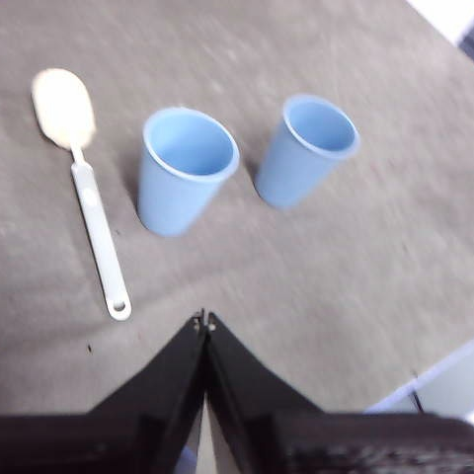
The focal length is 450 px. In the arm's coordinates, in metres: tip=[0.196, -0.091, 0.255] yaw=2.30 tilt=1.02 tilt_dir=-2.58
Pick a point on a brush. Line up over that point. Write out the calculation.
Brush: at (93, 218)
Spot straight below the gripper: (111, 473)
Gap right in the picture ≈ -0.045 m
Gap up in the picture ≈ 0.211 m
Picture right, in the arm's axes = (cos(yaw), sin(yaw)) = (cos(2.30), sin(2.30)) = (-0.666, 0.746)
Picture up, in the arm's axes = (-sin(yaw), cos(yaw)) = (-0.746, -0.666)
Move = gap right × picture right + gap up × picture up = -0.045 × (-0.666, 0.746) + 0.211 × (-0.746, -0.666) = (-0.127, -0.174) m
Goal = tip + move = (0.196, -0.091) + (-0.127, -0.174) = (0.069, -0.265) m
Length of the move = √((-0.127)² + (-0.174)²) = 0.215 m
Already lined up (within 0.02 m)? 0.215 ≥ 0.02, so no
